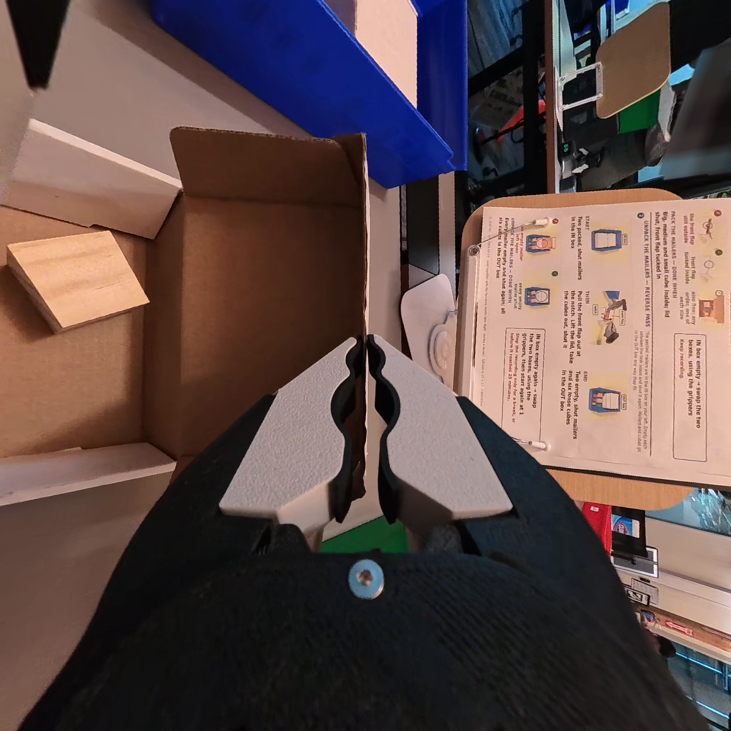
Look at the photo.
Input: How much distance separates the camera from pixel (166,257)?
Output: 0.182 meters
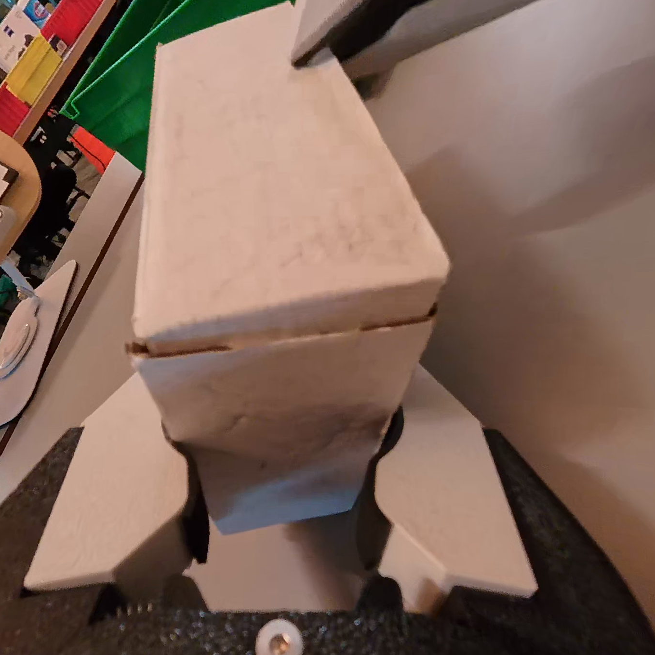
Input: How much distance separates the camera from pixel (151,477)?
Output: 0.071 meters
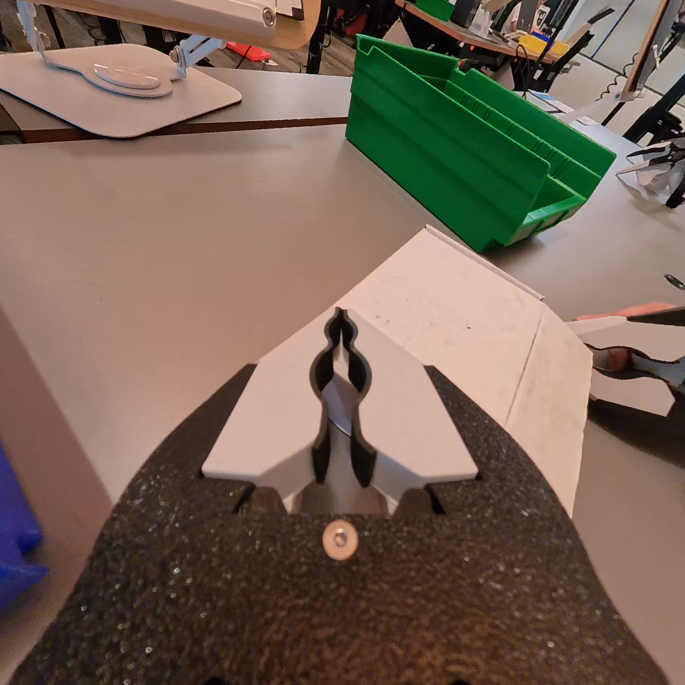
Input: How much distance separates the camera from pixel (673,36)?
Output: 2.193 meters
